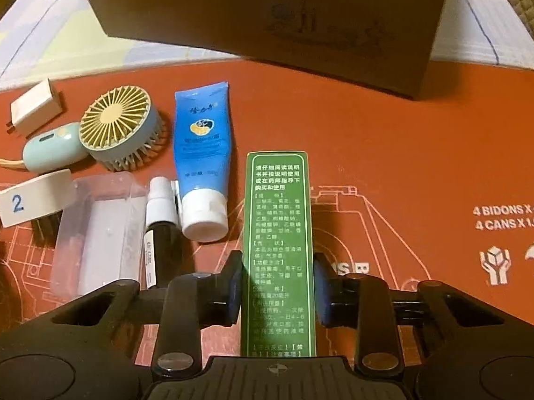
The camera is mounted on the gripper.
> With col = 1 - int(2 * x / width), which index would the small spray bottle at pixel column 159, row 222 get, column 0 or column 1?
column 1
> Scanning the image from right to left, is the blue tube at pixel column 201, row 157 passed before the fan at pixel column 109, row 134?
yes
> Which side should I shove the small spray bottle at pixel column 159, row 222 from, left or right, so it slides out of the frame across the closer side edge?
right
